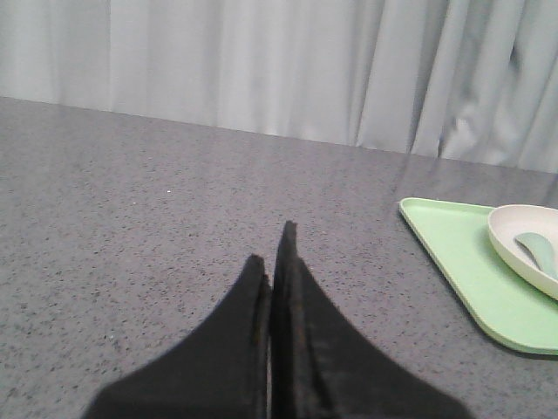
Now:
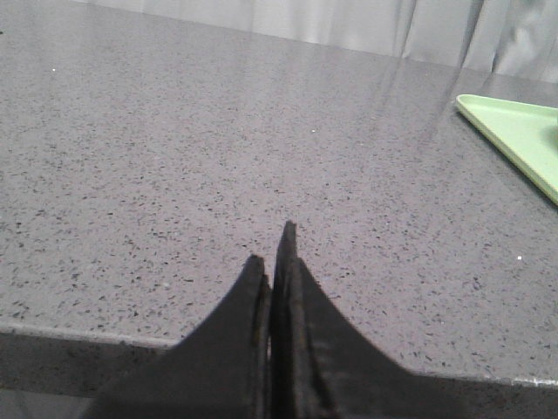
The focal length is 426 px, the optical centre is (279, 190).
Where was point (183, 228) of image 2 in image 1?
hidden
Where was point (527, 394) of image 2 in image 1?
out of view
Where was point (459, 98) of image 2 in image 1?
[401, 202]
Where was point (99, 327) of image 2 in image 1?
out of view
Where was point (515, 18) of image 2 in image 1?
[455, 110]
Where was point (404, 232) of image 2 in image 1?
hidden
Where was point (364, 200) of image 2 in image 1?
hidden
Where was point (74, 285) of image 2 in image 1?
out of view
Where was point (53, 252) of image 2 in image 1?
out of view
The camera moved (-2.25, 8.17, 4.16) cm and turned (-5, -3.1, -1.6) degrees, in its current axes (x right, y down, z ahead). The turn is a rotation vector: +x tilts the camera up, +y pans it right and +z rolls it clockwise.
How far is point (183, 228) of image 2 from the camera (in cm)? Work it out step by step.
In image 1: hidden, so can't triangulate
Depth by eye ≈ 23.3 cm
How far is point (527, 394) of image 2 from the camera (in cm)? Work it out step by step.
In image 1: out of view, so can't triangulate
Depth by eye ≈ 18.3 cm
